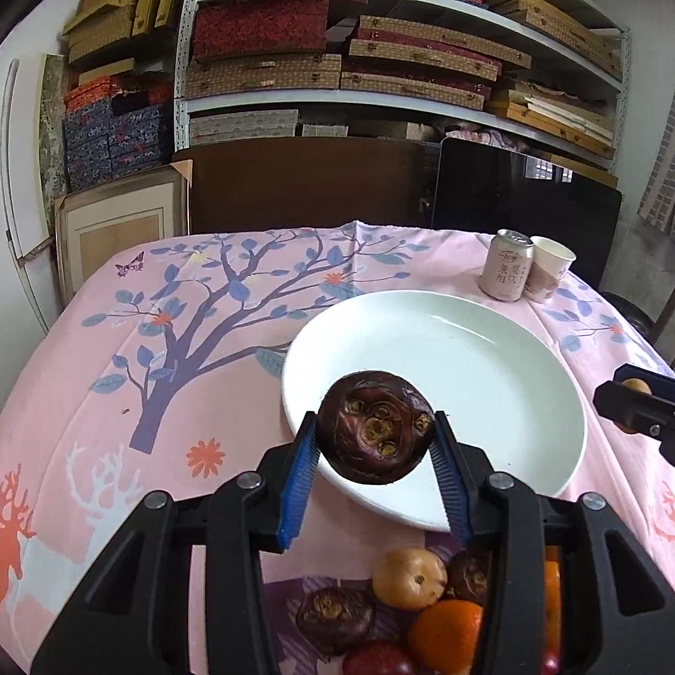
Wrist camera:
Suppose the photo fades out column by column, beginning on the right. Is the white plate seen at (507,394) gone before the middle of the picture?
=> yes
Should the operator aim the camera further left or right to push the white plate seen at (507,394) out of the frame sooner?
=> left
